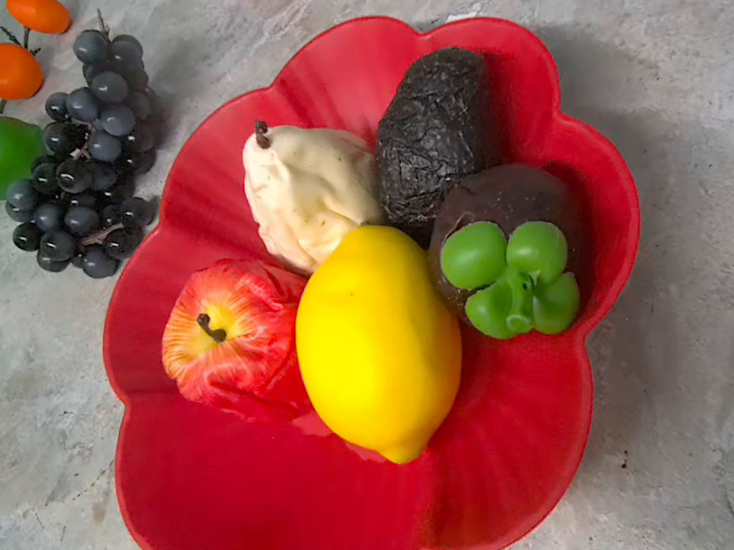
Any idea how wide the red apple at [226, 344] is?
About 2.2 in, judging by the image.
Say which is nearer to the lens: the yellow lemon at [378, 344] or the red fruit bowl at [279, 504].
The yellow lemon is nearer.
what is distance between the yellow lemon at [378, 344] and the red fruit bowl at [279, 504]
Approximately 3.6 in.
